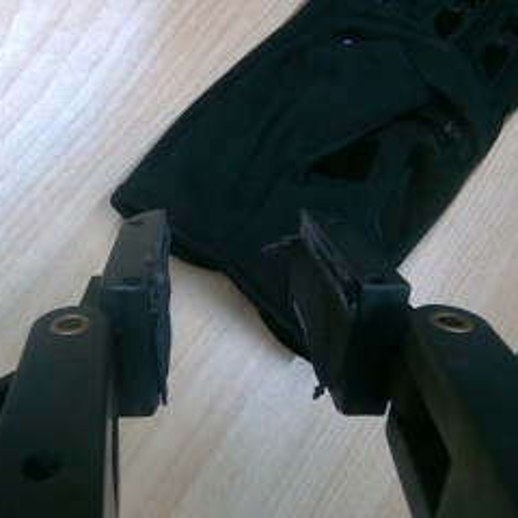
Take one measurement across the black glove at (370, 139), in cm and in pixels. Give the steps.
Actual size ≈ 9.7 cm
Opposite edges: (259, 45), (447, 204)
Size in pixels = √((447 − 259)² + (204 − 45)²) = 246 px
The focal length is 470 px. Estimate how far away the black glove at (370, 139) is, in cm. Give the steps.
Distance from the camera = focal length × actual size ÷ size in pixels = 470 × 9.7 ÷ 246 = 18.5 cm
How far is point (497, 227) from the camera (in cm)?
20.0
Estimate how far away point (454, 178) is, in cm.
18.3
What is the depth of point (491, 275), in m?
0.195
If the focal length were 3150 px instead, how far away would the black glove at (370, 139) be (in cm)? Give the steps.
Distance from the camera = focal length × actual size ÷ size in pixels = 3150 × 9.7 ÷ 246 = 124.2 cm
